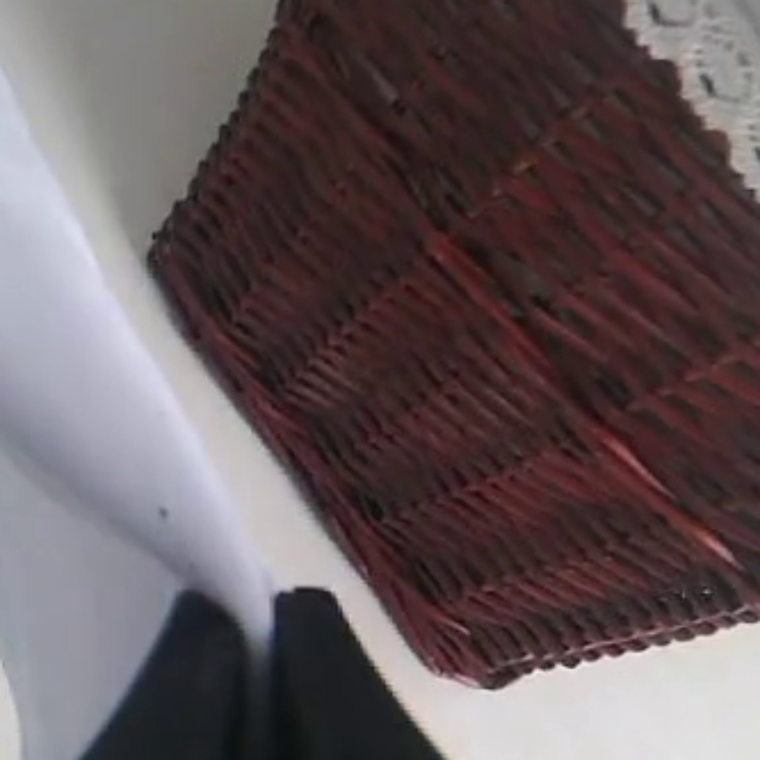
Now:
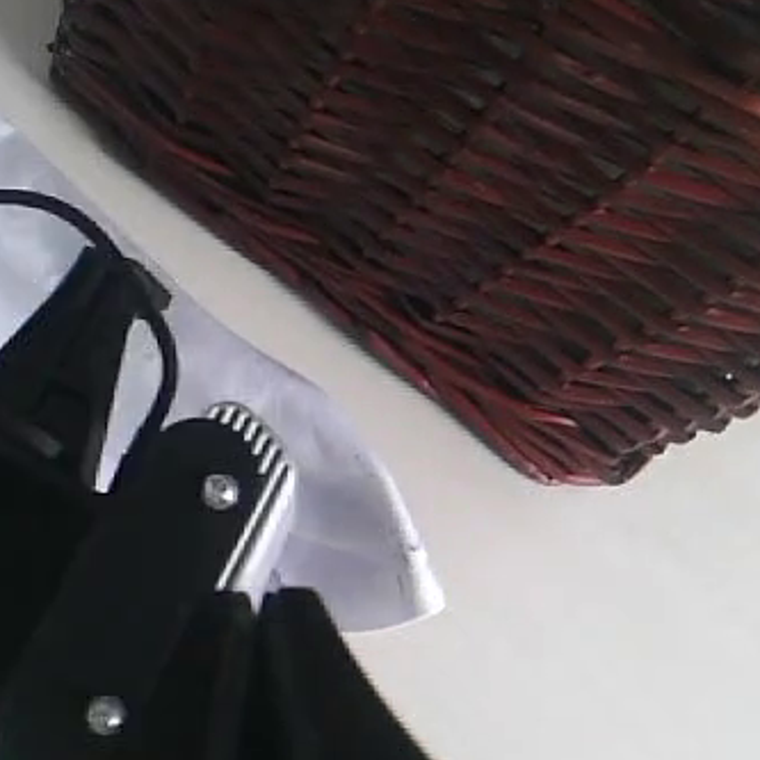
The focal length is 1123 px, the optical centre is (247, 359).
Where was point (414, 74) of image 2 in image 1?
[402, 345]
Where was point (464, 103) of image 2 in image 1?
[431, 375]
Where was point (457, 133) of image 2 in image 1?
[422, 393]
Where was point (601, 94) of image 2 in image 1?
[518, 399]
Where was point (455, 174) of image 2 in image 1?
[415, 420]
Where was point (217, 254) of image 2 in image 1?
[232, 423]
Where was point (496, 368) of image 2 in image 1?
[417, 571]
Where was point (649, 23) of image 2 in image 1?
[552, 366]
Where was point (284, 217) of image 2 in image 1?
[289, 411]
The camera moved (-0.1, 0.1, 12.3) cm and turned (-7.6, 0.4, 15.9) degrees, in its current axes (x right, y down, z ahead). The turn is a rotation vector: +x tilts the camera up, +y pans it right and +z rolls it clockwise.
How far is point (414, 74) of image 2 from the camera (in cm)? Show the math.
In image 1: (402, 345)
Lens distortion: small
Without the rotation = (402, 345) rotated by (7.6, -0.4, -15.9) degrees = (365, 155)
Parallax in y = 155 - 74 = 81 px
Pixels from centre = 155 - 359 = -204 px
Depth = (focal length * move down - pixels from centre * move ahead) / parallax = (1123 * 0.1 - (-204) * 12.3) / 81 = (112.3 - (-2509.2)) / 81 = 2621.5 / 81 = 32.4 cm
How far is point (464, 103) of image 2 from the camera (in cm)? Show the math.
In image 1: (431, 375)
Lens distortion: small
Without the rotation = (431, 375) rotated by (7.6, -0.4, -15.9) degrees = (401, 177)
Parallax in y = 177 - 103 = 74 px
Pixels from centre = 177 - 359 = -182 px
Depth = (focal length * move down - pixels from centre * move ahead) / parallax = (1123 * 0.1 - (-182) * 12.3) / 74 = (112.3 - (-2238.6)) / 74 = 2350.9 / 74 = 31.8 cm
